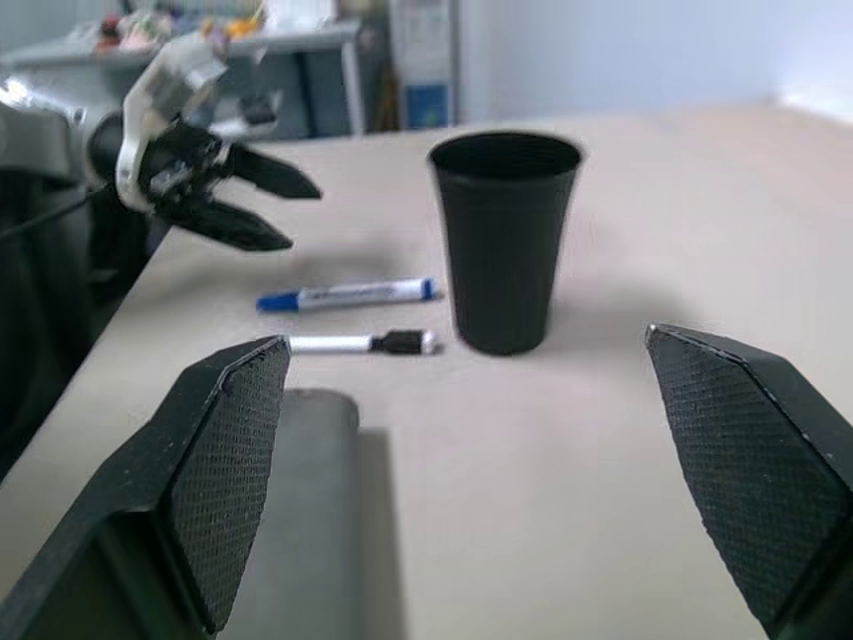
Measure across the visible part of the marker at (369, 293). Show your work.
Real size ≈ 12.9 cm
Edges: (257, 303), (436, 288)
Size in pixels = √((436 - 257)² + (303 - 288)²) = 180 px
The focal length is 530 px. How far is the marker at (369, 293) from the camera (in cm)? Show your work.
Distance = focal length × real size / size in pixels = 530 × 12.9 / 180 = 38.0 cm
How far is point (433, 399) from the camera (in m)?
0.29
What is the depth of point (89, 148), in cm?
37.0
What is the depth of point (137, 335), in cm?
36.4
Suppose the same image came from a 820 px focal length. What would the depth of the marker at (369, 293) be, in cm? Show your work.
Distance = focal length × real size / size in pixels = 820 × 12.9 / 180 = 58.8 cm
